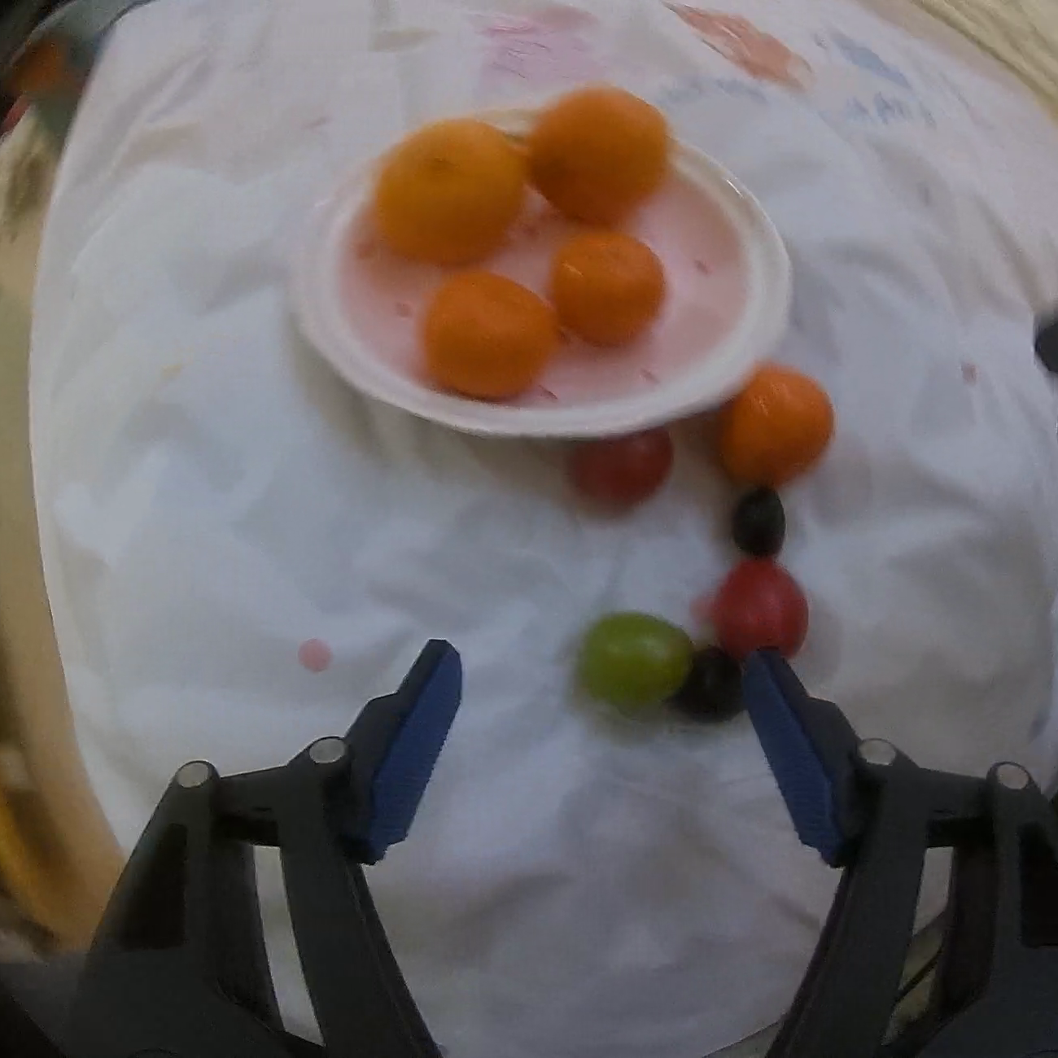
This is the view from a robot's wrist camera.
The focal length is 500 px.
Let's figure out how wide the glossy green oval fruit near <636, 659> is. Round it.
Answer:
The real-world width of the glossy green oval fruit near <636, 659> is close to 3 cm.
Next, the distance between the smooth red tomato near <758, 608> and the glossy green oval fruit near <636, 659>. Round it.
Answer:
Between the smooth red tomato near <758, 608> and the glossy green oval fruit near <636, 659>, the distance is 4 cm.
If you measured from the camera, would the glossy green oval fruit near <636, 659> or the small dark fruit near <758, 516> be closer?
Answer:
Of the glossy green oval fruit near <636, 659> and the small dark fruit near <758, 516>, the shallower in depth is the glossy green oval fruit.
